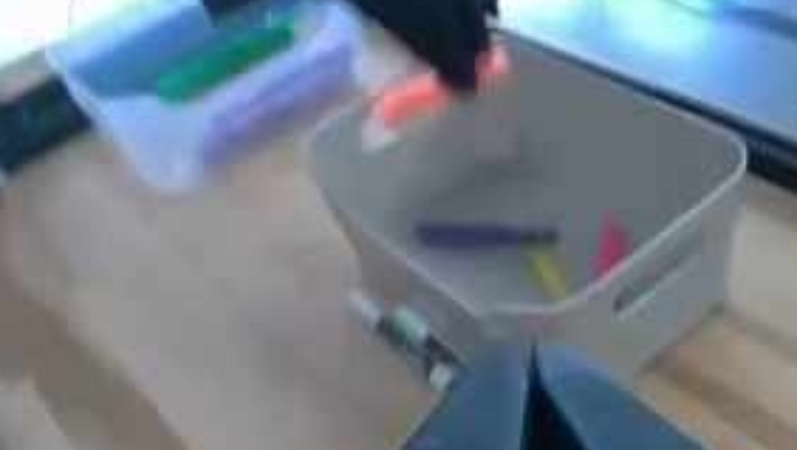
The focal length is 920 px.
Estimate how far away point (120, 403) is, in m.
0.48
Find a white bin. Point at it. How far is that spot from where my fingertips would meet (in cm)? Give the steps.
Where the fingertips would meet: at (536, 379), depth ≈ 10.9 cm
White bin: at (558, 151), depth ≈ 53.2 cm
Ahead = object depth − fingertip depth = 53.2 − 10.9 = 42.3 cm
Right of the fingertips ≈ 5.3 cm
Down from the fingertips ≈ -5.9 cm
Total distance = √(ahead² + right² + down²) = √(42.3² + 5.3² + (-5.9)²) = 43.0 cm
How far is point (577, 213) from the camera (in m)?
0.51
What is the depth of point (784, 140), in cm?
50.2
